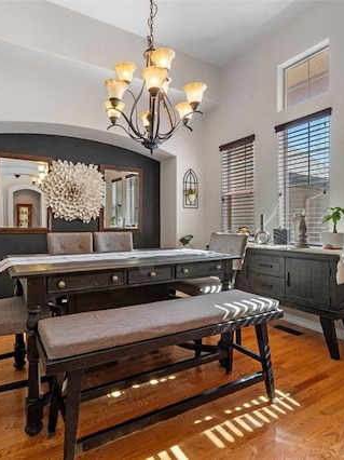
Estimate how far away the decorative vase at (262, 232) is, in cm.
351.6
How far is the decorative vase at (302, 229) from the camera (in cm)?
300.0
